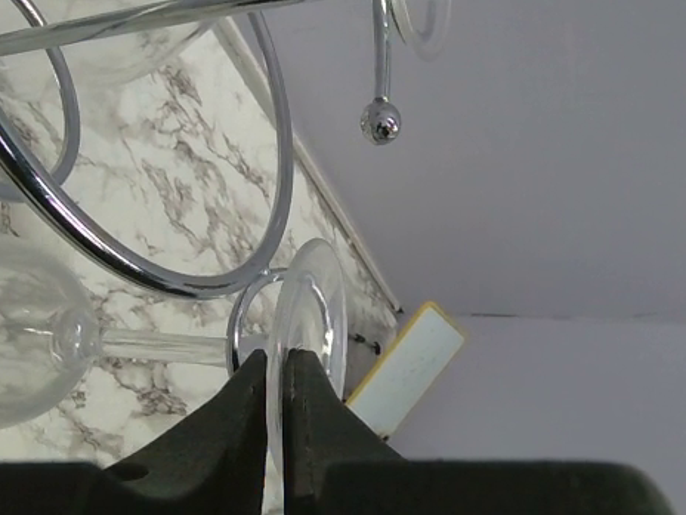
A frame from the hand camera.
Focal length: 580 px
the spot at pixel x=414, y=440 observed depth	102.4 cm.
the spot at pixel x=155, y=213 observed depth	46.2 cm.
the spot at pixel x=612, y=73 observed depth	56.3 cm.
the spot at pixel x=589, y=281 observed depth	91.2 cm.
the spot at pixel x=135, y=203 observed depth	44.0 cm.
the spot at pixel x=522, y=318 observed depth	106.5 cm.
